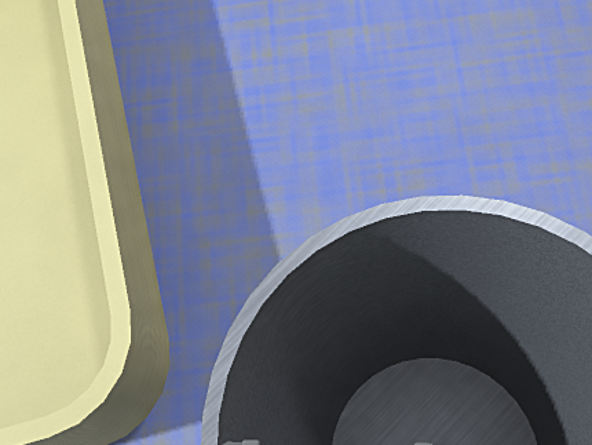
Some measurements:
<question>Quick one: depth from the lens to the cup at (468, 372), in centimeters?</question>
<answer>Its depth is about 23.1 cm.</answer>
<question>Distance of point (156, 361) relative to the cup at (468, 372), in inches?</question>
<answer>The distance is about 3.5 in.</answer>
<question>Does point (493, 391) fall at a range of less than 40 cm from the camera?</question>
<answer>yes</answer>
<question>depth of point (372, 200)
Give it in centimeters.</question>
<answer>25.6 cm.</answer>
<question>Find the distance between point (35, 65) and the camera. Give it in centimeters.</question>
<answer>About 28.4 cm from the camera.</answer>
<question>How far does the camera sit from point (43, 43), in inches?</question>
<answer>Its depth is about 11.3 in.</answer>
